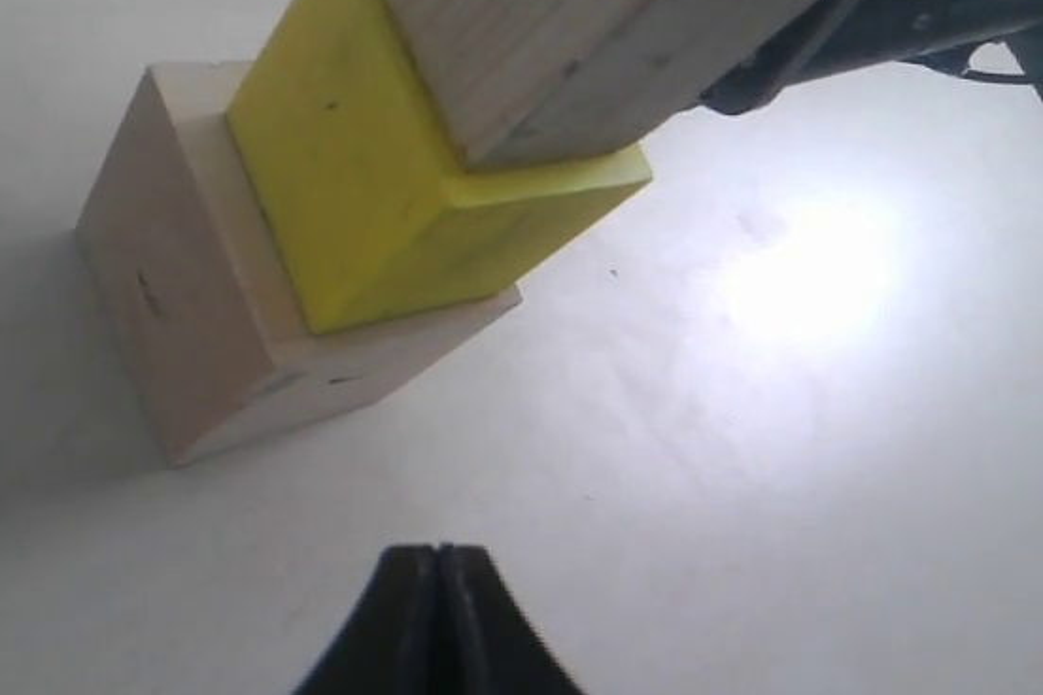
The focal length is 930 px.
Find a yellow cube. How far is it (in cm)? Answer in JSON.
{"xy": [390, 231], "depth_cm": 18.3}
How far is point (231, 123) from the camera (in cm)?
21.7
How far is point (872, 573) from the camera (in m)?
0.415
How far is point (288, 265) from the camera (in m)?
0.213
